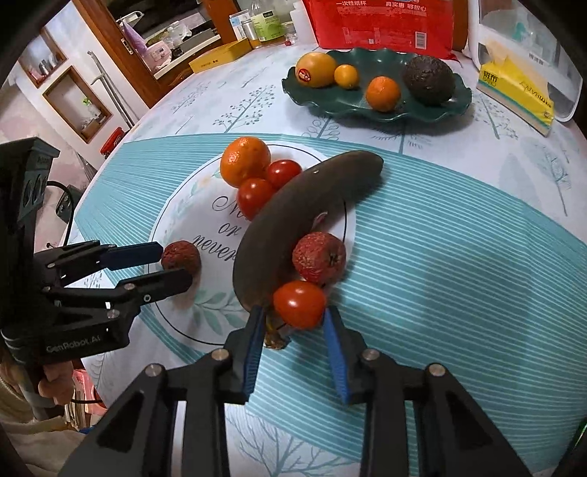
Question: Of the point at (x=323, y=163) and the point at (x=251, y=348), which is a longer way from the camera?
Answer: point at (x=323, y=163)

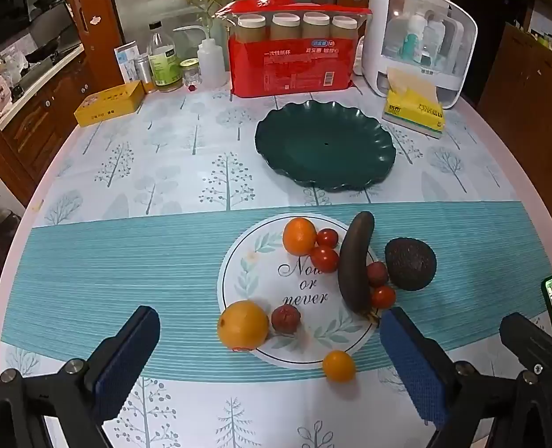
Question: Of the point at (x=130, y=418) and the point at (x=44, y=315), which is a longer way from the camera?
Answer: point at (x=44, y=315)

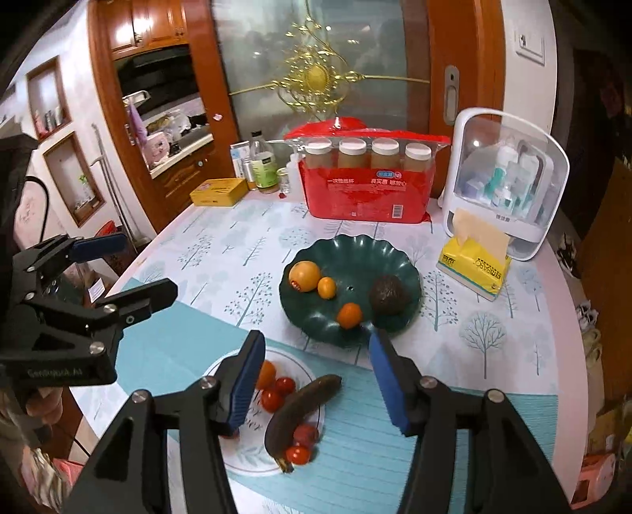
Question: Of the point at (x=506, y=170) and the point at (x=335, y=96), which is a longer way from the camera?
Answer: point at (x=335, y=96)

